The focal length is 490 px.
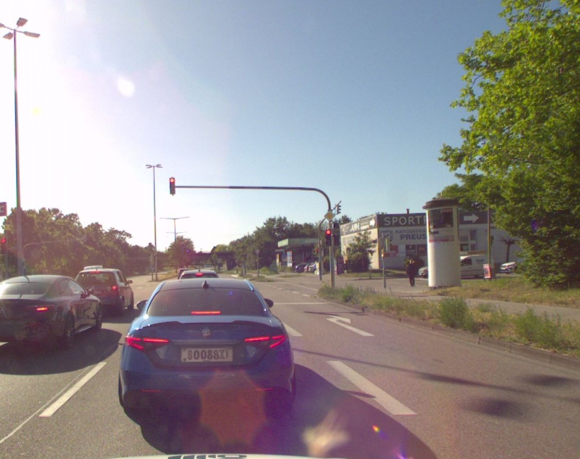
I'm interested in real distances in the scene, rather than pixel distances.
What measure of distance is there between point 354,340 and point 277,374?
20.0 feet

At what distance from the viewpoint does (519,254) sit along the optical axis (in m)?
18.0

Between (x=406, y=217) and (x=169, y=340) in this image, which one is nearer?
(x=169, y=340)

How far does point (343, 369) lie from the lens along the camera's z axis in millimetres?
7471

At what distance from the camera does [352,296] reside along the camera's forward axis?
20259 millimetres

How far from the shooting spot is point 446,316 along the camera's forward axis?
12119mm

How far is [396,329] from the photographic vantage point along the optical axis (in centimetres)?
1254

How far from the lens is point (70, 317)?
8987mm

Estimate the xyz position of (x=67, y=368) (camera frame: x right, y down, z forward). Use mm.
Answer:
(-3437, 2100, 6973)

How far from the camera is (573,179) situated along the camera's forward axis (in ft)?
50.2

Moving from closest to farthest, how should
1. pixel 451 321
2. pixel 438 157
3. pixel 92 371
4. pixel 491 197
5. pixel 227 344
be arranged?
pixel 227 344
pixel 92 371
pixel 451 321
pixel 491 197
pixel 438 157

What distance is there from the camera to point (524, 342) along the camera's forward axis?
9538mm

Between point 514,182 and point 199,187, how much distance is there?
44.5 ft

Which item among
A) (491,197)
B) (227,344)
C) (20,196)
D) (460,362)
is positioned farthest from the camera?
(20,196)

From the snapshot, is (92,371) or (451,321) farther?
(451,321)

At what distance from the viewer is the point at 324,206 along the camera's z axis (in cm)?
2556

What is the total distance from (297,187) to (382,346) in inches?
638

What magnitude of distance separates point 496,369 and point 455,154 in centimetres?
2003

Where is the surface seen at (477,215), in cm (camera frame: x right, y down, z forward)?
(1990, -128, 5976)

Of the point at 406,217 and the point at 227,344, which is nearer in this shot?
the point at 227,344

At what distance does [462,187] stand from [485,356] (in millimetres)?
81721

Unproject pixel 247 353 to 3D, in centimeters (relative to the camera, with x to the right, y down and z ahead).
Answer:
(-44, 116, 461)

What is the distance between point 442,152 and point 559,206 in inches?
480
